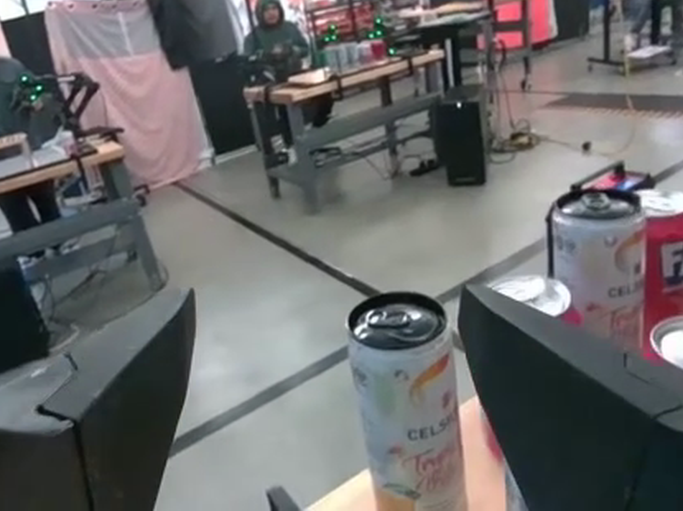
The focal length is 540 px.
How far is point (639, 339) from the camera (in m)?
0.385
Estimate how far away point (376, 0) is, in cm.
490.1
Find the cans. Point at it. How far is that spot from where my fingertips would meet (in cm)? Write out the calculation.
Where the fingertips would meet: at (334, 312), depth ≈ 11.0 cm
Cans: at (408, 396), depth ≈ 27.3 cm
Ahead = object depth − fingertip depth = 27.3 − 11.0 = 16.3 cm
Right of the fingertips ≈ 5.4 cm
Down from the fingertips ≈ 7.2 cm
Straight-line distance = √(ahead² + right² + down²) = √(16.3² + 5.4² + 7.2²) = 18.6 cm
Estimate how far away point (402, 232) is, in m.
3.107
